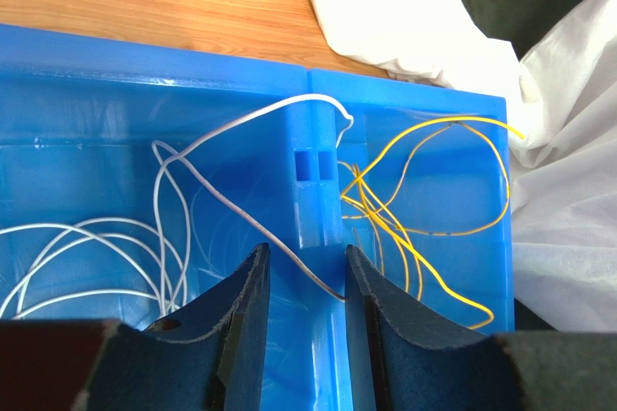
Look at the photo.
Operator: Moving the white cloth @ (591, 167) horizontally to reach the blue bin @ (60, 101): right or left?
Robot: left
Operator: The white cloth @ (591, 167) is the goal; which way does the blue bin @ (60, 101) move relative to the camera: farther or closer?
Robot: farther
